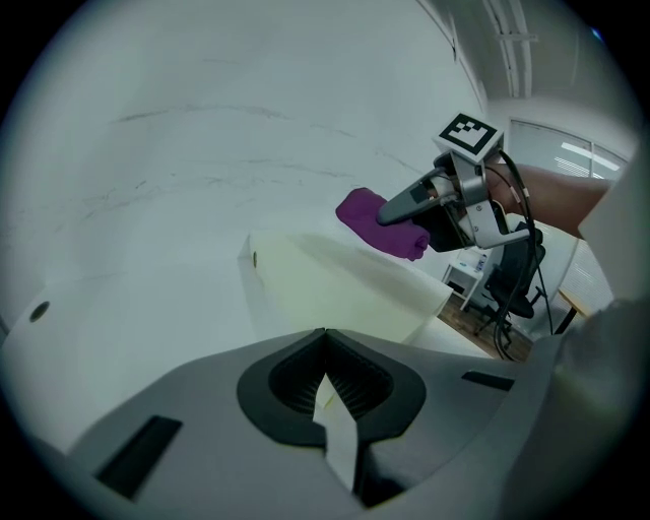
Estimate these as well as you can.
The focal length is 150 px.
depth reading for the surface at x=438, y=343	0.18 metres.
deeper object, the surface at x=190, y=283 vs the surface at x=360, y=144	The surface at x=360, y=144.
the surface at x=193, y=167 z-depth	0.21 metres.
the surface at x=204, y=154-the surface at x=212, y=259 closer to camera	The surface at x=204, y=154.
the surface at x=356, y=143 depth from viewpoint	0.36 metres.
